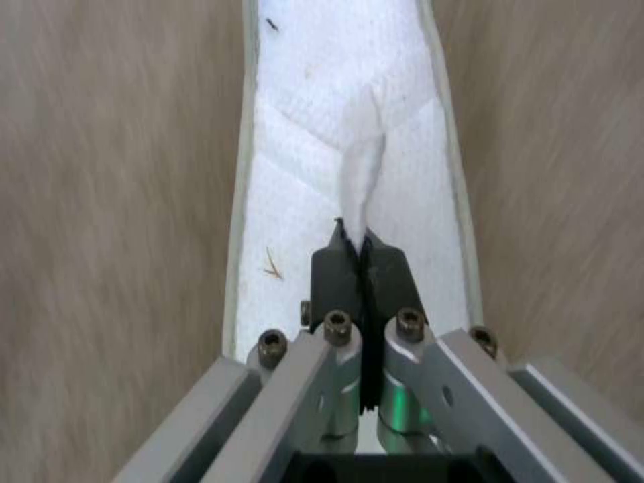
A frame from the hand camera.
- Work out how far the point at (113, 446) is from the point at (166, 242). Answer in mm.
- 126mm
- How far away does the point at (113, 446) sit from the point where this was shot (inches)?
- 9.9in
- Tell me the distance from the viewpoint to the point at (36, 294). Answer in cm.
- 31.3cm
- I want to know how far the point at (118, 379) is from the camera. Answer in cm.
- 26.6cm
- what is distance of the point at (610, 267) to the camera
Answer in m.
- 0.193m
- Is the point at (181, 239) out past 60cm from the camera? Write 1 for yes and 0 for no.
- 0
